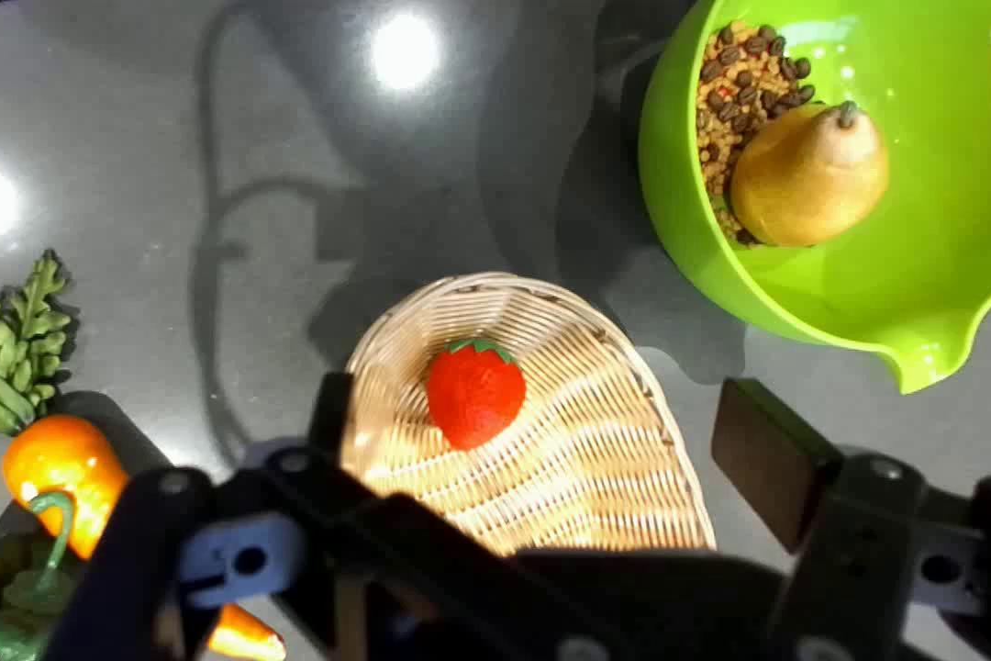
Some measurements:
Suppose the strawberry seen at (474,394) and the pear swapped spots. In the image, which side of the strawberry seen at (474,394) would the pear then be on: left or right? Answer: left
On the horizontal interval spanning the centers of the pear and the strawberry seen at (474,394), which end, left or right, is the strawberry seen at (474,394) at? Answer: left
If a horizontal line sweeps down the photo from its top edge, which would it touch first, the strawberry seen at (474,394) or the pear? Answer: the pear
